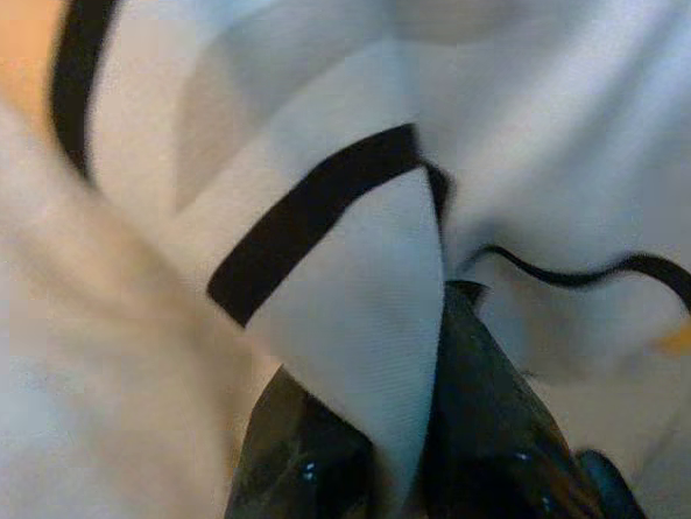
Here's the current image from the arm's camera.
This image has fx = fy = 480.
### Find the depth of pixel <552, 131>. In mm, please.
80 mm

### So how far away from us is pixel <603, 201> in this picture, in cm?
8.7 cm

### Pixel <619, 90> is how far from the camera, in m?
0.078 m

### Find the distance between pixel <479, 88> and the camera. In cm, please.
7.7 cm

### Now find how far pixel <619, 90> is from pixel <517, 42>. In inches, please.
0.8 in

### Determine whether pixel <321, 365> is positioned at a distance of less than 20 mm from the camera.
no

